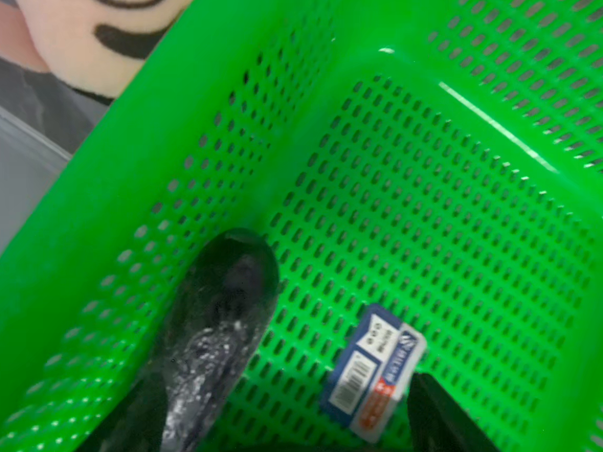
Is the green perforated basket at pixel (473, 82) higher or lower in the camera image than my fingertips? Higher
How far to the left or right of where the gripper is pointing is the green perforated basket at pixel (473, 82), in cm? right 10
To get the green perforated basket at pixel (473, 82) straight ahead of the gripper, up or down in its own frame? up
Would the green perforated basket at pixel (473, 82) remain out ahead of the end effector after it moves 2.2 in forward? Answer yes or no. Yes
